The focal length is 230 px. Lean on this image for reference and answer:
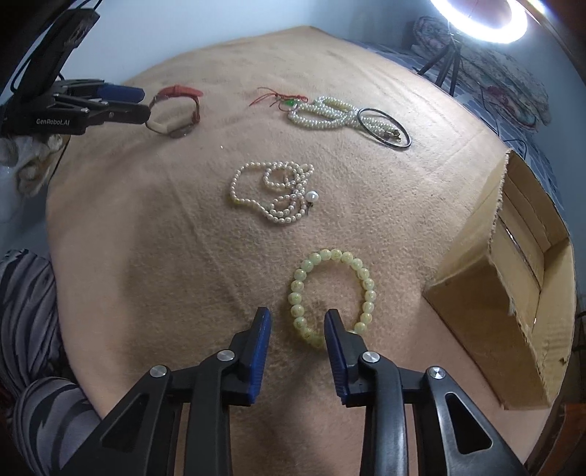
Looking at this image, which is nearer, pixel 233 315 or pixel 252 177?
pixel 233 315

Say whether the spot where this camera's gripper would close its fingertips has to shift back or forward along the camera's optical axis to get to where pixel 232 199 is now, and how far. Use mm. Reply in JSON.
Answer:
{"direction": "forward", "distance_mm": 26}

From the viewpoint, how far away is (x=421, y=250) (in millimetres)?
154

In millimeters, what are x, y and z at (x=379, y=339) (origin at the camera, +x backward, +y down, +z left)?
(-127, 53, -53)

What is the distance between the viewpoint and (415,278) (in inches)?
5.70

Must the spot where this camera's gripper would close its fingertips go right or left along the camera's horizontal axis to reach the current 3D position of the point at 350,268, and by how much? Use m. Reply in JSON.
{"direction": "right", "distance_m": 0.036}

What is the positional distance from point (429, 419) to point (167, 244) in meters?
0.172

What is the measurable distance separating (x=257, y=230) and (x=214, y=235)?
0.030 meters

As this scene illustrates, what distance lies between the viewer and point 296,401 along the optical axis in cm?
10.9

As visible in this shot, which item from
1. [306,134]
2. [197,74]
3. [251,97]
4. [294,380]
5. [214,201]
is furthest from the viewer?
[197,74]

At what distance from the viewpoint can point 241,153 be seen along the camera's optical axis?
0.177 metres

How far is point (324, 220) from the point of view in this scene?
0.156m

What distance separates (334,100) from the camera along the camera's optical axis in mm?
223

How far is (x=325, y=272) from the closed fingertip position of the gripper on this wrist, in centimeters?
3.4

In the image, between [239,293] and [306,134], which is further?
[306,134]

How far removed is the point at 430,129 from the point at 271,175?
0.813ft

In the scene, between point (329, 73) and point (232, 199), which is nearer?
point (232, 199)

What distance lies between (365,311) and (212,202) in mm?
130

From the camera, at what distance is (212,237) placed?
0.144 m

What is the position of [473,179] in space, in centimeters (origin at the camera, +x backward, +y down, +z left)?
(-20.8, -9.7, -22.8)

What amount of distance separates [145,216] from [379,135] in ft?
0.789

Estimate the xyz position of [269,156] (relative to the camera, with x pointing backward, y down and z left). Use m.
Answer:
(-0.177, -0.083, 0.020)

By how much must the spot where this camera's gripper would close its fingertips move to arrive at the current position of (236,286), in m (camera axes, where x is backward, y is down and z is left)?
(-0.004, -0.017, 0.036)

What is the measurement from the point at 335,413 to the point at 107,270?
185 millimetres

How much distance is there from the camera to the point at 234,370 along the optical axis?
0.073 m

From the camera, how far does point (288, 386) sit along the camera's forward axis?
112 millimetres

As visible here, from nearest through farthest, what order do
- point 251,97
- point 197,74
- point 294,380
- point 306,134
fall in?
point 294,380 < point 306,134 < point 251,97 < point 197,74
